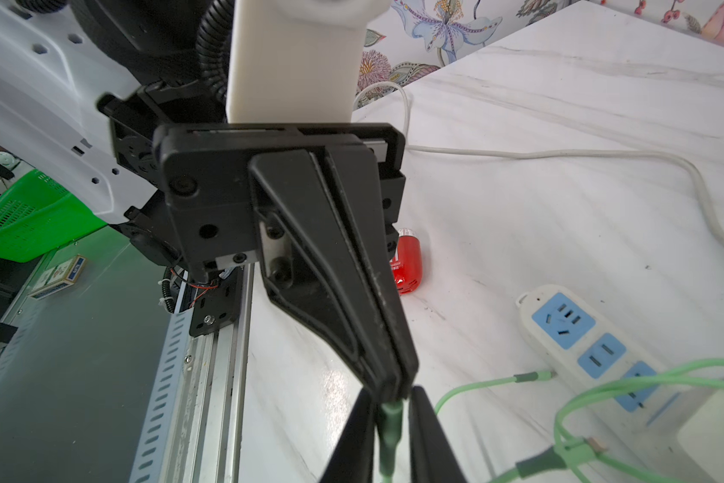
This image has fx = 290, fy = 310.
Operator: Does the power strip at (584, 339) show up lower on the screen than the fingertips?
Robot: No
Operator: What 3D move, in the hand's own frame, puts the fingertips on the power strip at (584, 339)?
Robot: 146 mm to the right; 72 mm down; 105 mm forward
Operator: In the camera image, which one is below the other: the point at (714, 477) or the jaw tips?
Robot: The point at (714, 477)
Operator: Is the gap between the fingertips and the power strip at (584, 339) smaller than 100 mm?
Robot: No
